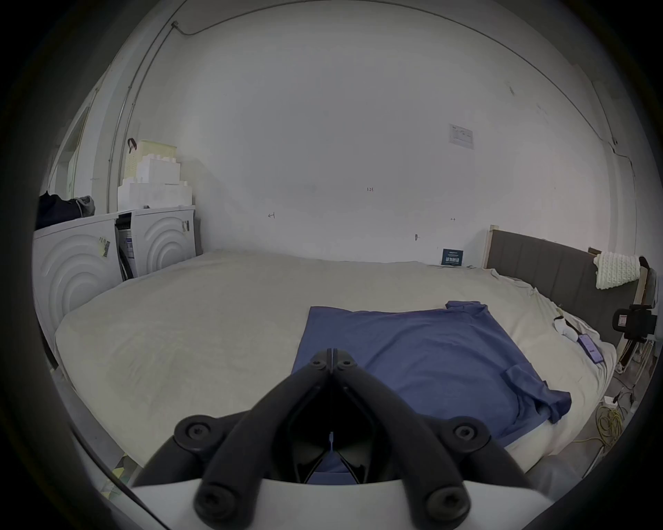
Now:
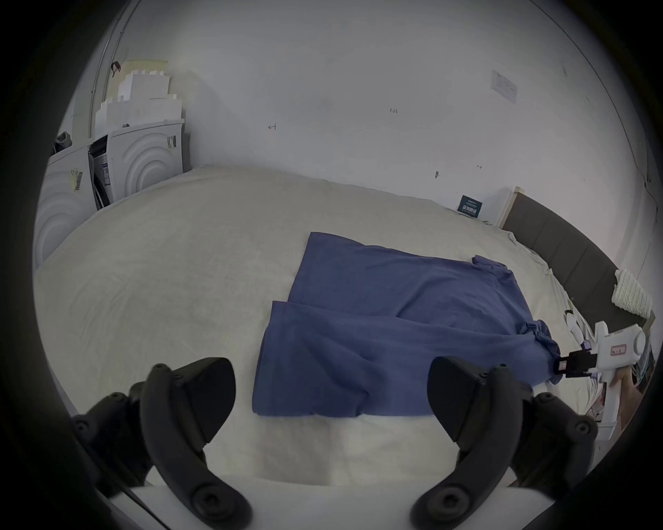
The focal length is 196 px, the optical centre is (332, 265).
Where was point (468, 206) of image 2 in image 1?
[451, 257]
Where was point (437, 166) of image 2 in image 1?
[415, 230]
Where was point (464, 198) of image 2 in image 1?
[445, 251]
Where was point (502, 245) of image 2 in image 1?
[483, 284]
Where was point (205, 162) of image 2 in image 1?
[216, 246]
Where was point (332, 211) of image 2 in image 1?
[326, 287]
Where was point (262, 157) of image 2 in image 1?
[265, 242]
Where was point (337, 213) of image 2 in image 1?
[331, 289]
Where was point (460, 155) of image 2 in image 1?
[433, 214]
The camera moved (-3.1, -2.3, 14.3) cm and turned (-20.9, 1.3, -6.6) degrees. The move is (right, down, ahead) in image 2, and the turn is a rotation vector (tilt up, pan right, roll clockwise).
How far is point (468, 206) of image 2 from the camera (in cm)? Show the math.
Match in image 1: (451, 257)
Lens distortion: too large to triangulate
Depth ≈ 103.2 cm
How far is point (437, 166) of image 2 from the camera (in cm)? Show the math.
Match in image 1: (415, 230)
Lens distortion: too large to triangulate
Depth ≈ 93.3 cm
